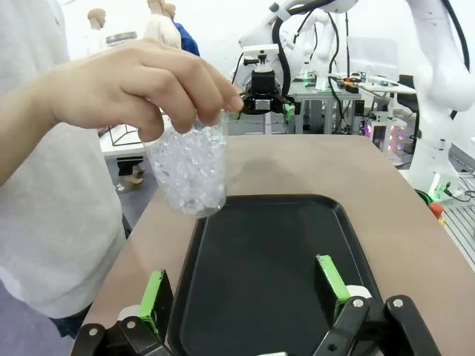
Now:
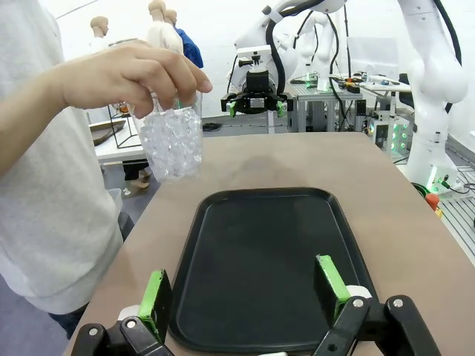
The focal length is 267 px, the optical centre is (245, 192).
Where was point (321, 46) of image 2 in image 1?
[321, 44]
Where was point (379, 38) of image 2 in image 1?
[380, 39]
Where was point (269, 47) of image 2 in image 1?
[276, 46]
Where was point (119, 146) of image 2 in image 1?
[114, 143]
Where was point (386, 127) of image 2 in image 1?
[383, 128]
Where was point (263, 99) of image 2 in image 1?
[268, 101]
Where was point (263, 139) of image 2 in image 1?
[264, 141]
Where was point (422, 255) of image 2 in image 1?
[429, 269]
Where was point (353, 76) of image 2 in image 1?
[352, 75]
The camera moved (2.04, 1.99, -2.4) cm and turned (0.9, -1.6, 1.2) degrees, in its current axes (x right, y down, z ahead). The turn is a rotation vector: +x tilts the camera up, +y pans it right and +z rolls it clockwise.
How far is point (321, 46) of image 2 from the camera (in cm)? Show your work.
In image 1: (321, 44)
Lens distortion: too large to triangulate
Depth by eye ≈ 202.8 cm
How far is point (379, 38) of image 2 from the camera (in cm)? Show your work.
In image 1: (380, 39)
Lens distortion: too large to triangulate
Depth by eye ≈ 179.8 cm
